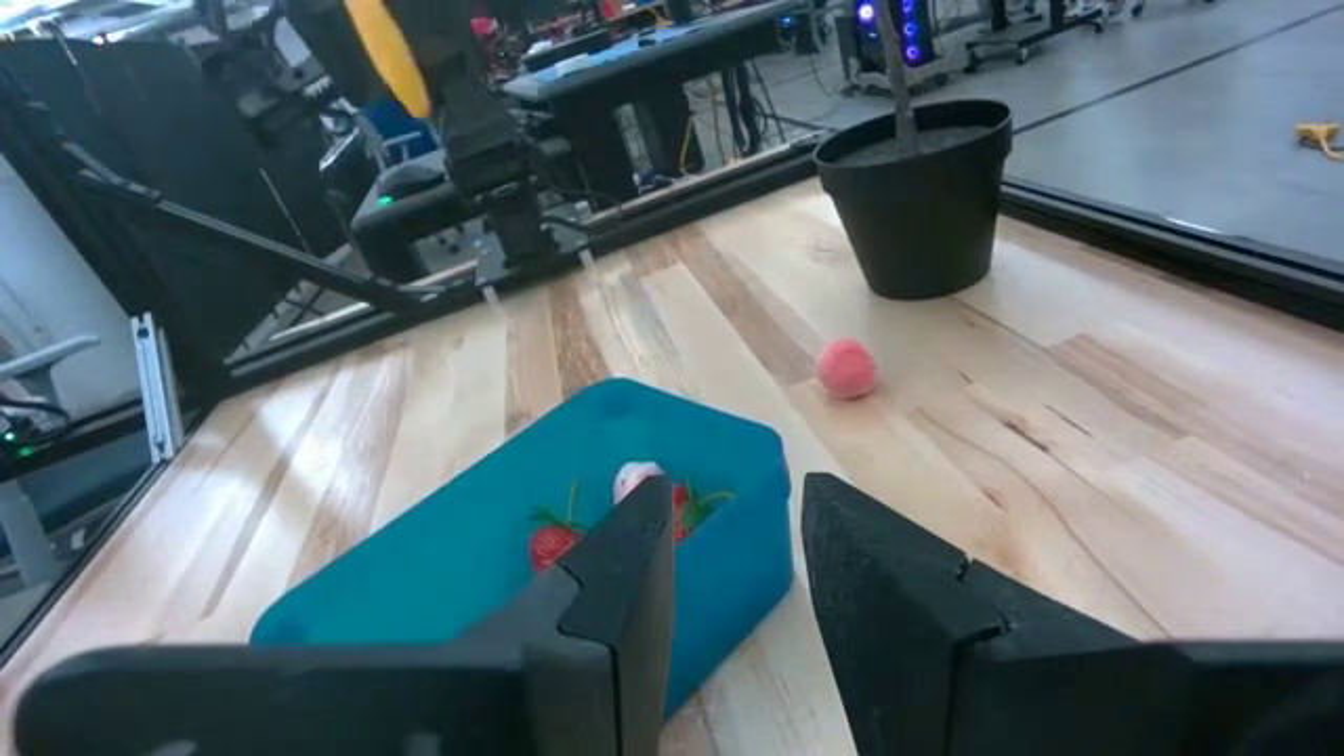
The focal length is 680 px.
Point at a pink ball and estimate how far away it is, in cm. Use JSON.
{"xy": [847, 368], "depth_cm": 37.5}
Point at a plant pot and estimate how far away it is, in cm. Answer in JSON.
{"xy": [916, 202], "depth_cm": 40.3}
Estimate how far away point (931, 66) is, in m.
3.90
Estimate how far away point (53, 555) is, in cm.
140.1
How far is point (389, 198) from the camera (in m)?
1.05
